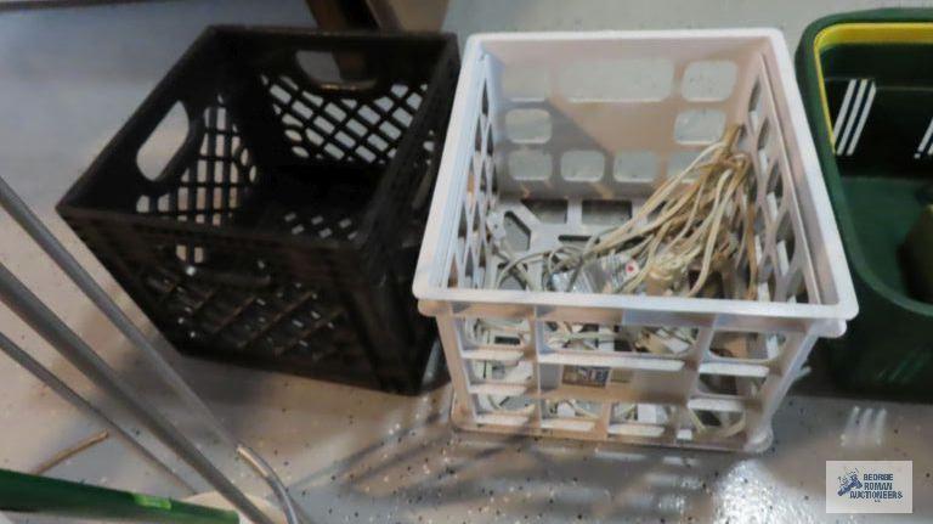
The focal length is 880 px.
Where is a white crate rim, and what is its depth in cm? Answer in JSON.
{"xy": [638, 302], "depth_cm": 69.7}
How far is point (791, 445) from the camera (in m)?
0.876
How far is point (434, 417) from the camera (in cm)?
93.3
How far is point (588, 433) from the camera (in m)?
0.887
